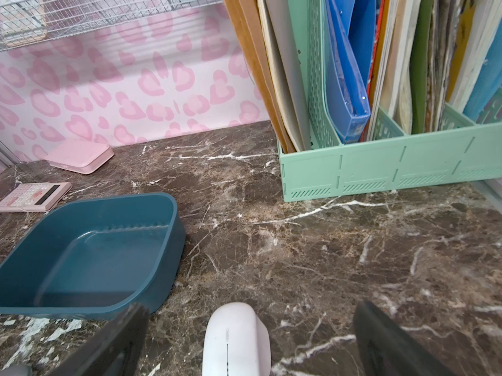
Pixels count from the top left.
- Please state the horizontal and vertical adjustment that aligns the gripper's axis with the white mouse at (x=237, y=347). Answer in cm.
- 1.0 cm to the left / 13.2 cm down
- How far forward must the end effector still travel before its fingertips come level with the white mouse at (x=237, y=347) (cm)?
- Around 6.3 cm
